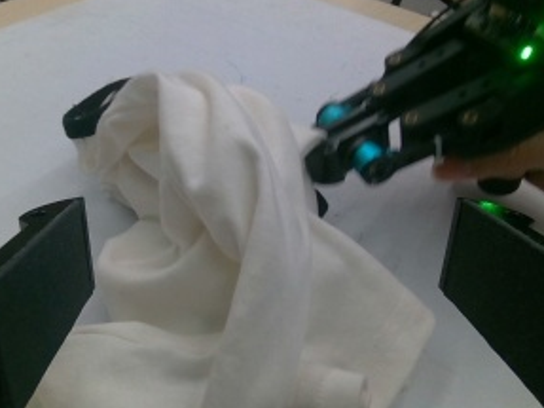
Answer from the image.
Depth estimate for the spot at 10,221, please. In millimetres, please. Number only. 201
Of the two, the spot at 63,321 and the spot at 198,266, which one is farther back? spot at 198,266
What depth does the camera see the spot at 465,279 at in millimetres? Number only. 98
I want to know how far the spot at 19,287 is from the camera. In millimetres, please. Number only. 65
